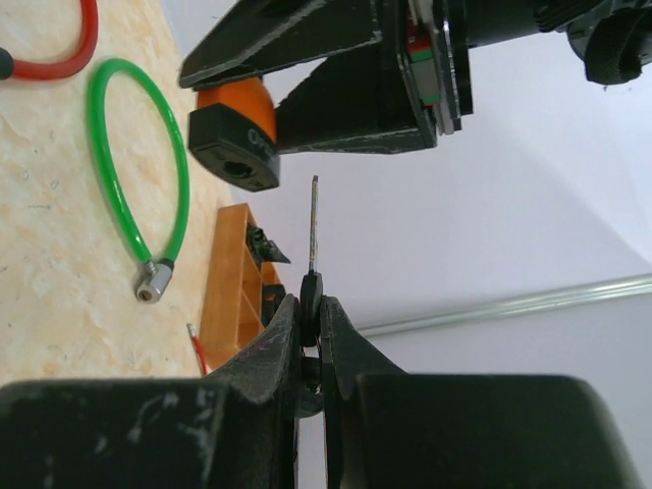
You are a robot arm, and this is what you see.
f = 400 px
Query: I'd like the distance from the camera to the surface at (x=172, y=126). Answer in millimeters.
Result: Looks like 504 mm.
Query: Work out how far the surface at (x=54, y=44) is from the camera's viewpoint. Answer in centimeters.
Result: 31.5 cm.
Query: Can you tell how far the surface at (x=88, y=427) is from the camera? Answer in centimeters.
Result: Roughly 3.1 cm.
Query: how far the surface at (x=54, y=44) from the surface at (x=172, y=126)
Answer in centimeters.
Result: roughly 19.0 cm
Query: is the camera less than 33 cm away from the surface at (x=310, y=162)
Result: No
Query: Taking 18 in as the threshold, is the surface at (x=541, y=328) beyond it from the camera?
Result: Yes
